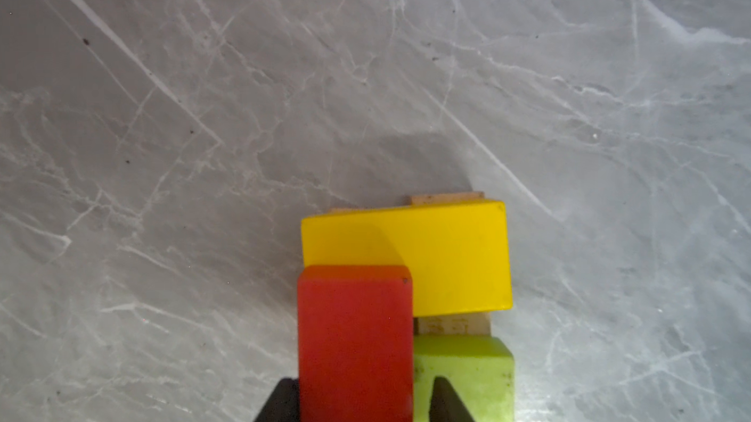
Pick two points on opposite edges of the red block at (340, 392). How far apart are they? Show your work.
Actual span ≈ 2.8 cm
Opposite edges: (299, 393), (412, 392)
Apparent span = sqrt((412 - 299)^2 + (393 - 392)^2) = 113 px
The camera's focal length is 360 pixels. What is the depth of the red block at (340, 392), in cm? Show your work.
Depth = focal length * actual span / apparent span = 360 * 2.8 / 113 = 8.9 cm
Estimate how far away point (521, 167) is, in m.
0.13
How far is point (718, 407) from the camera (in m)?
0.13
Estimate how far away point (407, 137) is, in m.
0.13
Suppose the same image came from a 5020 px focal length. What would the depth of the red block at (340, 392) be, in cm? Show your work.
Depth = focal length * actual span / apparent span = 5020 * 2.8 / 113 = 124.4 cm
